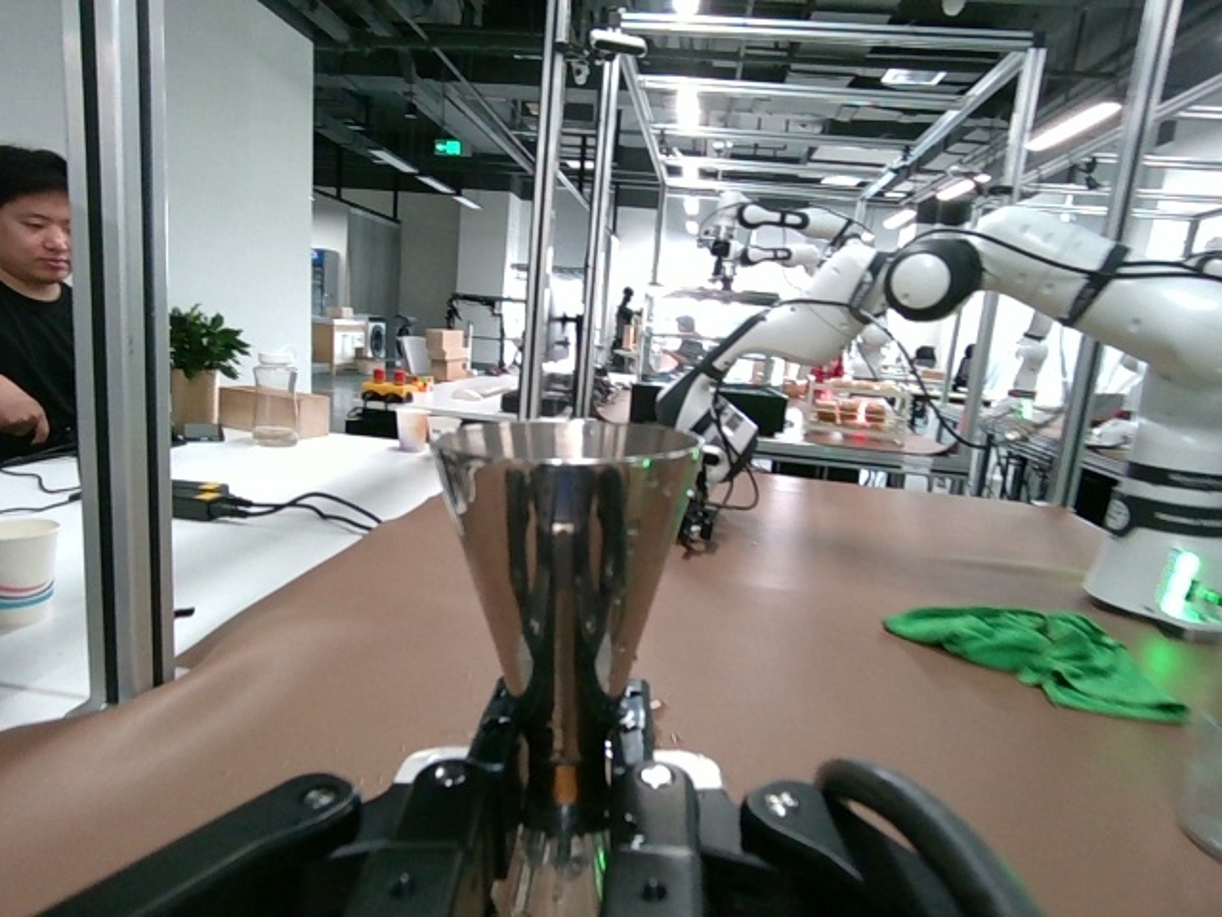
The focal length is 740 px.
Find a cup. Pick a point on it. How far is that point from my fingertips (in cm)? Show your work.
Where the fingertips would meet: at (570, 746), depth ≈ 16.4 cm
Cup: at (27, 539), depth ≈ 65.2 cm
Ahead = object depth - fingertip depth = 65.2 - 16.4 = 48.8 cm
Right of the fingertips ≈ -51.3 cm
Down from the fingertips ≈ 0.3 cm
Straight-line distance = sqrt(ahead^2 + right^2 + down^2) = sqrt(48.8^2 + (-51.3)^2 + 0.3^2) = 70.8 cm
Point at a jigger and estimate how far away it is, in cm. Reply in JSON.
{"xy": [566, 507], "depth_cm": 10.4}
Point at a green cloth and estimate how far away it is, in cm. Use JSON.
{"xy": [1058, 650], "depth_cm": 71.8}
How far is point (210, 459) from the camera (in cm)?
136.9
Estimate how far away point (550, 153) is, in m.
1.597
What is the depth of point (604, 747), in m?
0.129
